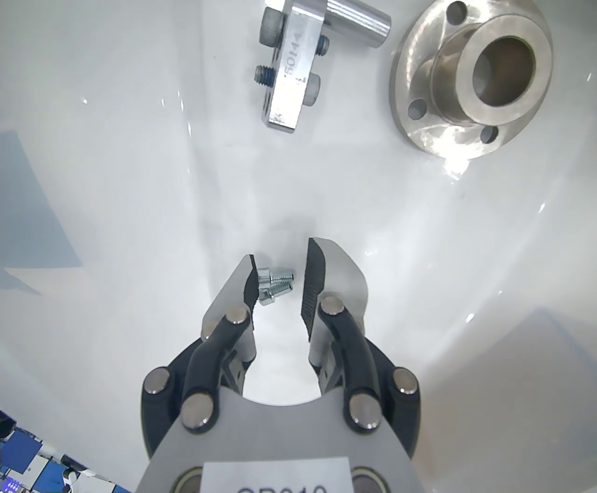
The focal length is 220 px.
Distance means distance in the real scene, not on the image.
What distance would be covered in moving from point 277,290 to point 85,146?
134 millimetres

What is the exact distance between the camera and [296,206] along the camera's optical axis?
127 mm

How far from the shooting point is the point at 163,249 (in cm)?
14.5

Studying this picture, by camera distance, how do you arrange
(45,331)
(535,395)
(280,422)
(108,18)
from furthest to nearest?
(45,331)
(535,395)
(108,18)
(280,422)

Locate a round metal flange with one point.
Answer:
(472,80)

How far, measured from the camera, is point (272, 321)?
17.4 centimetres

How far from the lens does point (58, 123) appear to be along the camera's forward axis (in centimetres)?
10.6

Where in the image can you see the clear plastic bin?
[139, 186]

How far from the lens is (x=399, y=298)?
15.2 cm

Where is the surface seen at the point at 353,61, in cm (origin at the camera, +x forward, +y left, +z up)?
(9.3, -2.6, 8.1)

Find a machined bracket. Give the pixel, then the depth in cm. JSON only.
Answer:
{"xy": [299, 65], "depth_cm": 7.6}

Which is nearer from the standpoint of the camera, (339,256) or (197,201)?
(339,256)

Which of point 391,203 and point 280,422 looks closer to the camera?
point 280,422

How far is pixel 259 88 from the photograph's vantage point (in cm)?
10.0

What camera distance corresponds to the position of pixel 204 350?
73mm

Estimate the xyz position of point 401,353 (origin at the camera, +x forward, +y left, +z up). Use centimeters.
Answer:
(17.3, -8.3, -8.1)

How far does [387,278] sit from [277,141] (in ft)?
0.350

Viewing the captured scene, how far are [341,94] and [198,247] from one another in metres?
0.116

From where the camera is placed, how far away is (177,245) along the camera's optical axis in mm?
142

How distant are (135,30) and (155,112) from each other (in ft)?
0.113
